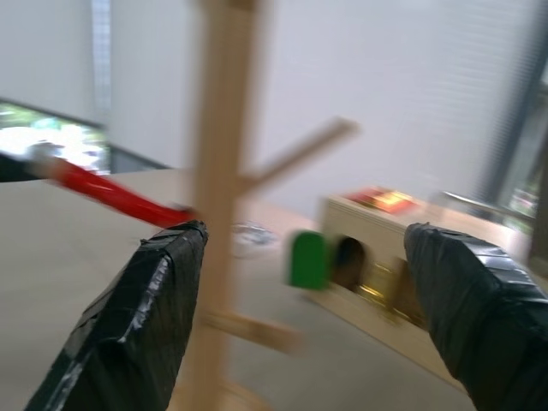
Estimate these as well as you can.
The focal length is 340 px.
Input: camera to point column 354, row 240 distance pls
Output: 35.5 centimeters
Input: Is point column 424, row 300 more than 4 centimeters from where the picture was taken? Yes or no?
Output: yes
Input: Please tell me the depth of point column 150, row 300 as seen from the camera.
Output: 6.1 centimeters
Input: i need the depth for point column 413, row 250
Output: 9.6 centimeters
Input: Give the depth of point column 203, row 108 relative to the camera.
Output: 13.7 centimeters
